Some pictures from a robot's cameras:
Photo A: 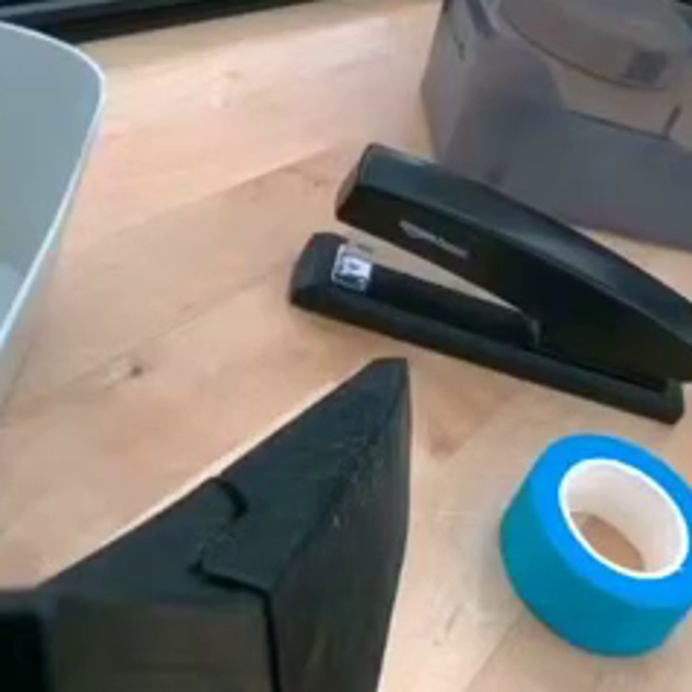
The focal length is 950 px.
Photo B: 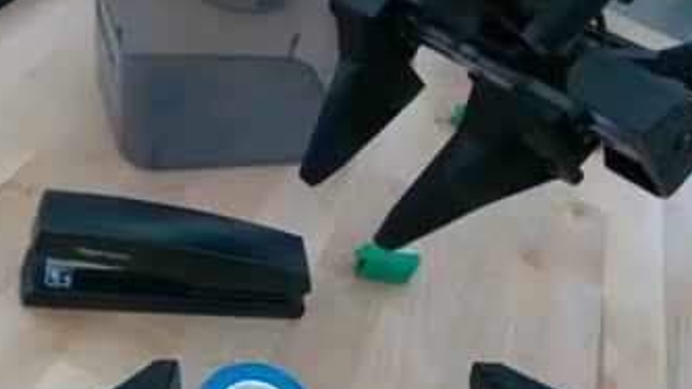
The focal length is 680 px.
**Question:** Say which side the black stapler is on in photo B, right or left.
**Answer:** left

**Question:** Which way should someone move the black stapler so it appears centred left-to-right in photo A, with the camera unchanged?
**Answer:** left

